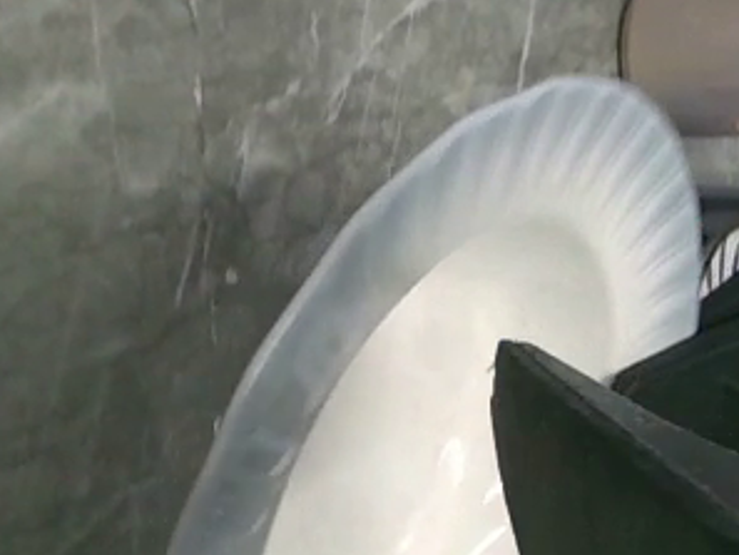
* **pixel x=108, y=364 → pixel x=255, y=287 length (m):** 0.060
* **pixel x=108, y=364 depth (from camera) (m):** 0.259
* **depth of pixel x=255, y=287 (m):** 0.303
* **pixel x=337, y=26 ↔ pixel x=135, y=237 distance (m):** 0.112
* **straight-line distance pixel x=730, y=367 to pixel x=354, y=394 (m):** 0.112
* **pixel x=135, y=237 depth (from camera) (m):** 0.265
